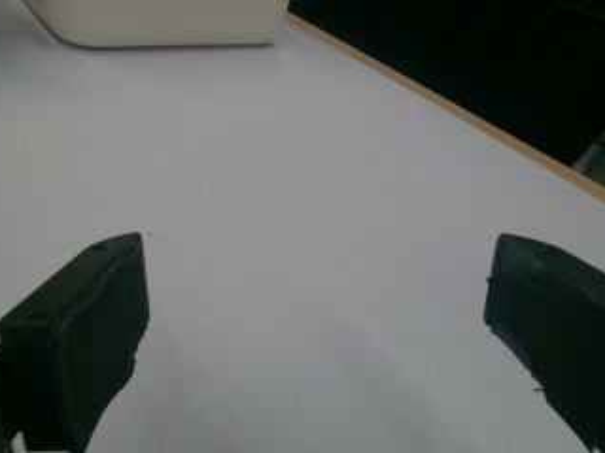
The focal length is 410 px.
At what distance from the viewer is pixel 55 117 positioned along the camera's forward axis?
0.254 meters

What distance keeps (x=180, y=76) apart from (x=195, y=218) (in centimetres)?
18.4

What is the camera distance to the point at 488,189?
0.334m

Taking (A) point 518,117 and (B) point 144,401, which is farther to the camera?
(A) point 518,117

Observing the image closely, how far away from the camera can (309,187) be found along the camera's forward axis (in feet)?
0.888

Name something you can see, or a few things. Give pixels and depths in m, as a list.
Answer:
- bin [165,19]: 0.360 m

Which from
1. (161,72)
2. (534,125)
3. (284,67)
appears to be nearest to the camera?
(161,72)

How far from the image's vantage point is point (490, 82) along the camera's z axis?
4.934ft

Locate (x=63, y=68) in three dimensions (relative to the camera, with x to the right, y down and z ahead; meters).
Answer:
(-0.184, -0.122, 0.304)

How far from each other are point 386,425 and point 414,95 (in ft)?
1.272

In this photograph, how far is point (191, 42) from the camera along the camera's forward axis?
1.293ft

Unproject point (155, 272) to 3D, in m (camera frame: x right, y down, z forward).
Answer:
(-0.068, 0.021, 0.186)

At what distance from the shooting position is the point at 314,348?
17.9cm

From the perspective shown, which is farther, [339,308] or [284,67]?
[284,67]

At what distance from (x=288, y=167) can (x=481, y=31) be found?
1412 mm

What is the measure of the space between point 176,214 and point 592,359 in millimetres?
190

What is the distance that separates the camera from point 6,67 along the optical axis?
11.16 inches

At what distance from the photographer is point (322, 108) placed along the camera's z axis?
37.2cm
